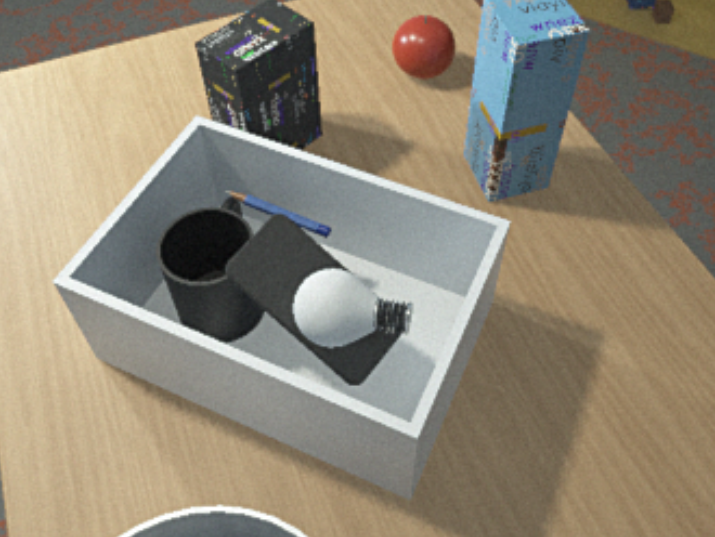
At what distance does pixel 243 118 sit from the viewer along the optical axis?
72.3cm

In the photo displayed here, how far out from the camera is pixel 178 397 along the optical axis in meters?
0.663

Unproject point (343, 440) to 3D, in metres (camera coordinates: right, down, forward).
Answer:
(-0.010, 0.125, 0.574)

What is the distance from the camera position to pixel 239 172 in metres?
0.716

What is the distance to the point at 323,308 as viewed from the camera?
56.1 cm

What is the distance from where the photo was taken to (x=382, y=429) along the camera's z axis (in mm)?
526

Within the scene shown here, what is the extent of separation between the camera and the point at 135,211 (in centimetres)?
64.1

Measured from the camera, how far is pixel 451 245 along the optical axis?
660 mm

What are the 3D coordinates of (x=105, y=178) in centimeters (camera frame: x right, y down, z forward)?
(-26.8, -9.7, 80.8)

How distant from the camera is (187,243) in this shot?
2.226 ft

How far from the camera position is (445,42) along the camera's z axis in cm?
84.3

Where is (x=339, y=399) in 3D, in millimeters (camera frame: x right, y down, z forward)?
(-13, 88, 528)
